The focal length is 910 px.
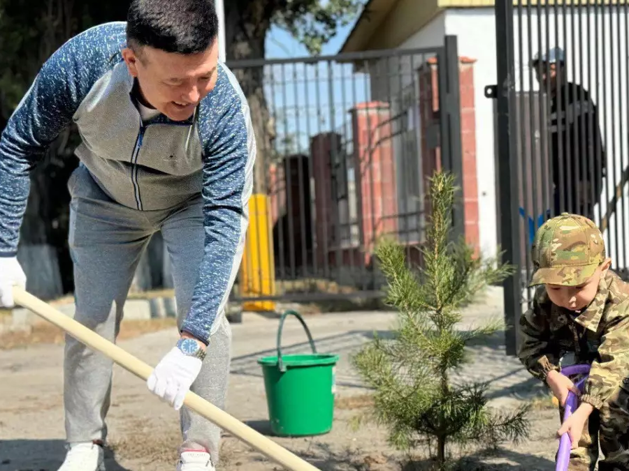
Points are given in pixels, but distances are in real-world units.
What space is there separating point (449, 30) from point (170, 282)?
5.81 meters

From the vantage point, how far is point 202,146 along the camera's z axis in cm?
274

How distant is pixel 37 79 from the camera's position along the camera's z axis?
110 inches

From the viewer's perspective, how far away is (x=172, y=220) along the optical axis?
10.4 feet

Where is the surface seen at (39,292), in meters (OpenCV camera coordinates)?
(-4.47, 0.93, 14.72)

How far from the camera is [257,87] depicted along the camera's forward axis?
445 inches

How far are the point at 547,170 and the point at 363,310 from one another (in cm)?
497

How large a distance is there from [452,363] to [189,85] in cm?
144

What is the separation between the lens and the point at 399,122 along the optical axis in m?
9.64

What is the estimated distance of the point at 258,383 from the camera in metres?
5.74

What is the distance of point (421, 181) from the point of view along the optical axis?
9.13 m

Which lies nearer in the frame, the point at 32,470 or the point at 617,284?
the point at 617,284

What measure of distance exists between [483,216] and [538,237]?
8.49 m

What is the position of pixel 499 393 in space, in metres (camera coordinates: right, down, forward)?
(0.97, 0.83, 4.75)

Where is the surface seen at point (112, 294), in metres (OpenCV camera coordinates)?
(-0.74, 0.22, 3.30)

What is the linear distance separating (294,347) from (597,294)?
4.09m

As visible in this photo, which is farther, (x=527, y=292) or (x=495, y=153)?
(x=495, y=153)

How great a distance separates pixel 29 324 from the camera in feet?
33.0

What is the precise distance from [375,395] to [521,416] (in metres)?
0.53

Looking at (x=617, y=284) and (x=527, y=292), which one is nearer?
(x=617, y=284)

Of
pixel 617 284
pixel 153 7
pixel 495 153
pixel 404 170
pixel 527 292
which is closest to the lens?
pixel 153 7

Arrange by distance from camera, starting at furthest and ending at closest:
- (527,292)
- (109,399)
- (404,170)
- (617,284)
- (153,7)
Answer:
(404,170)
(527,292)
(109,399)
(617,284)
(153,7)

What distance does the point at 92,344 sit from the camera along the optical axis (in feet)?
8.84
